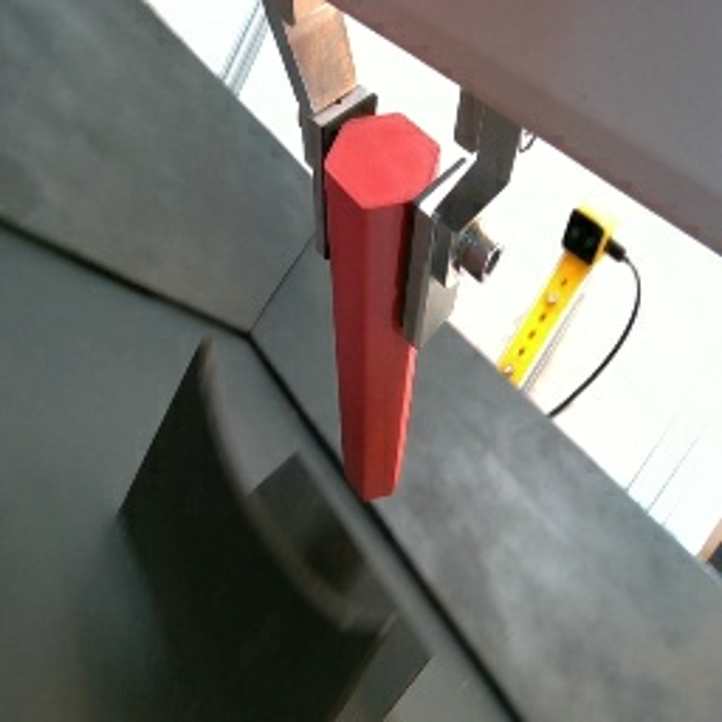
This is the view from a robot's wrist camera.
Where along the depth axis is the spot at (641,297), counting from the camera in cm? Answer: 51.5 centimeters.
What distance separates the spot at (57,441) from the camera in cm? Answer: 20.7 centimeters.
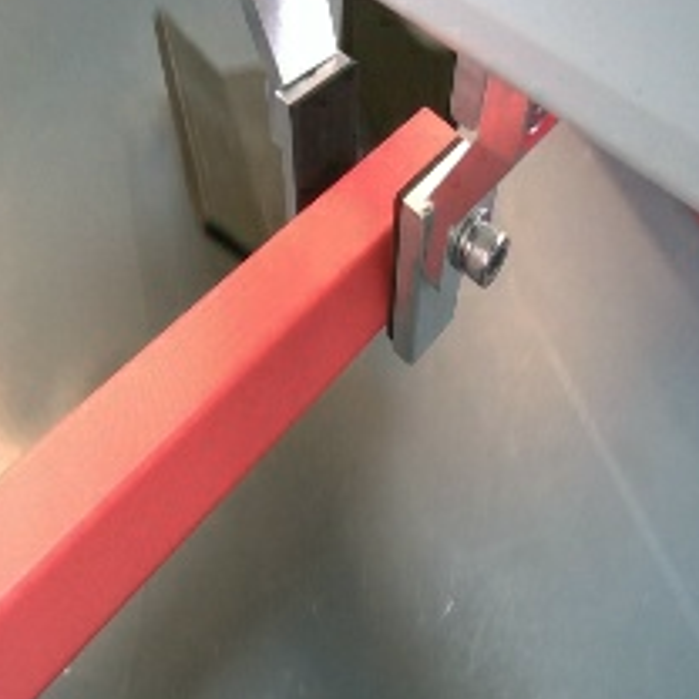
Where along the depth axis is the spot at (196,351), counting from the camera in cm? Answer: 11.9 centimeters.
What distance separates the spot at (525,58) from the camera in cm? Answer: 7.1 centimeters.
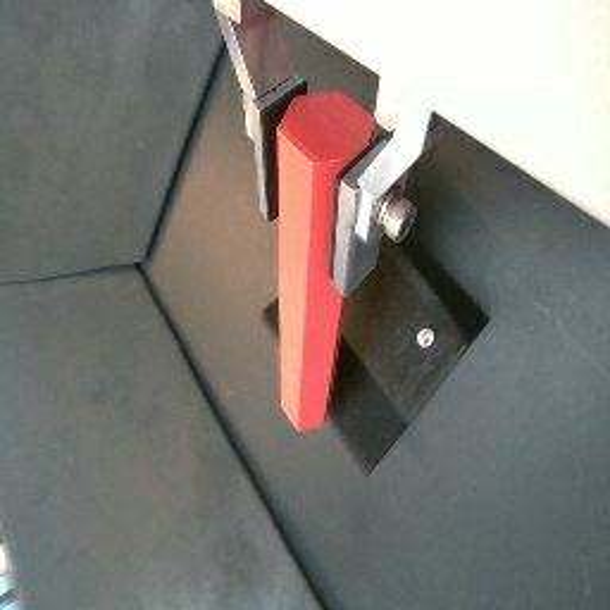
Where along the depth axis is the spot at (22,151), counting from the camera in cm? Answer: 37.3 centimeters.
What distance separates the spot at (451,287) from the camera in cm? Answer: 22.9 centimeters.
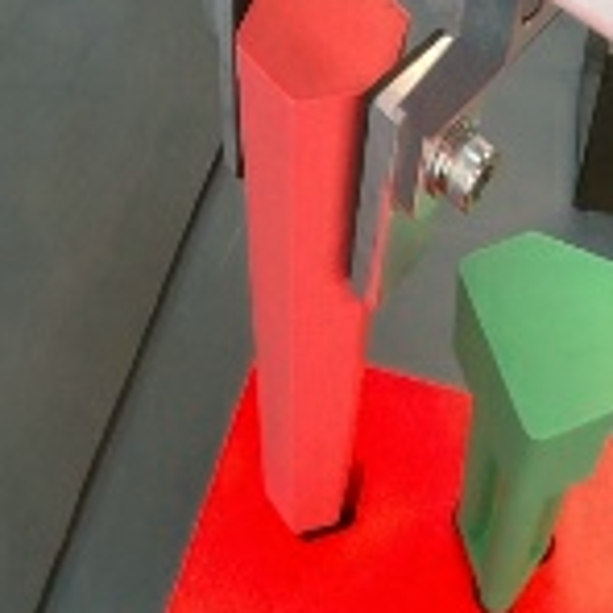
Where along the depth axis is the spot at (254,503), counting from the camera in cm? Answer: 24.5 centimeters.
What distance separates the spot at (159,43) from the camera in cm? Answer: 39.0 centimeters.
